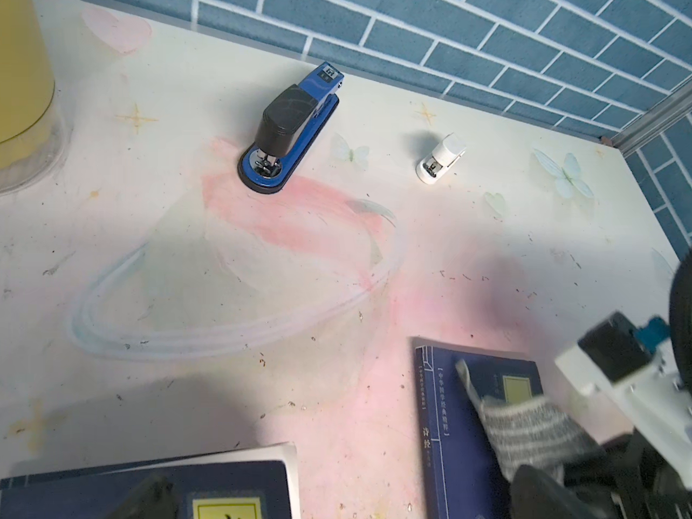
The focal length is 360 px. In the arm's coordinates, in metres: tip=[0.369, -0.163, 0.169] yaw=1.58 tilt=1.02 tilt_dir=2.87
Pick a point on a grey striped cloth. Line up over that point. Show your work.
Grey striped cloth: at (534, 435)
Going straight down, the gripper lands at: (277, 476)
Gap right in the image ≈ 0.193 m
Gap up in the image ≈ 0.024 m
Image right, in the arm's axes = (cos(yaw), sin(yaw)) = (cos(1.58), sin(1.58)) = (-0.009, 1.000)
Image up, in the arm's axes = (-sin(yaw), cos(yaw)) = (-1.000, -0.009)
Move = gap right × image right + gap up × image up = 0.193 × (-0.009, 1.000) + 0.024 × (-1.000, -0.009) = (-0.026, 0.193) m
New position = tip + move = (0.369, -0.163) + (-0.026, 0.193) = (0.343, 0.030) m
Distance to move = √((-0.026)² + 0.193²) = 0.195 m
Already lined up (within 0.02 m)? 0.195 ≥ 0.02, so no
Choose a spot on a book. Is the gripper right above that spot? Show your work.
Book: at (465, 485)
Going straight down, the gripper lands at: (277, 476)
Gap right in the image ≈ 0.160 m
Gap up in the image ≈ -0.004 m
Image right, in the arm's axes = (cos(yaw), sin(yaw)) = (cos(1.58), sin(1.58)) = (-0.009, 1.000)
Image up, in the arm's axes = (-sin(yaw), cos(yaw)) = (-1.000, -0.009)
Move = gap right × image right + gap up × image up = 0.160 × (-0.009, 1.000) + (-0.004) × (-1.000, -0.009) = (0.003, 0.160) m
New position = tip + move = (0.369, -0.163) + (0.003, 0.160) = (0.372, -0.003) m
Distance to move = √(0.003² + 0.160²) = 0.160 m
Lined up (within 0.02 m)? 0.160 ≥ 0.02, so no
